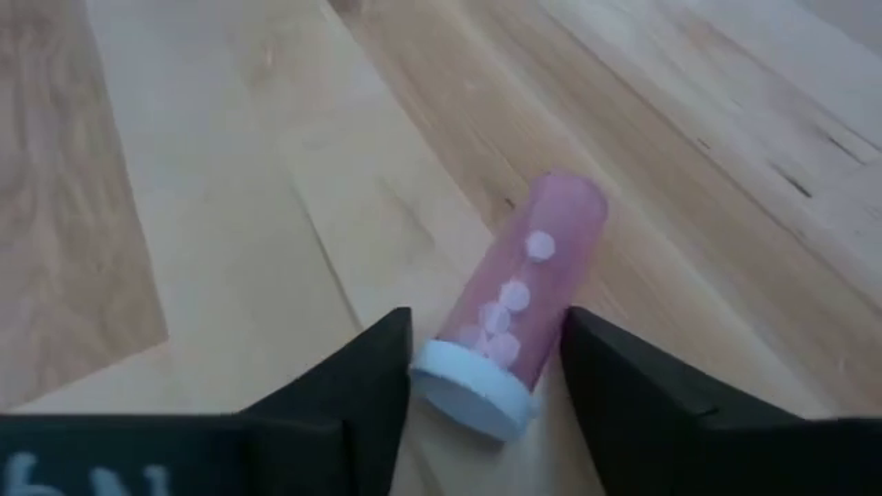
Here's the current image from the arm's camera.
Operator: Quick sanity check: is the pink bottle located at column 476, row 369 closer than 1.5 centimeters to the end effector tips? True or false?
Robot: false
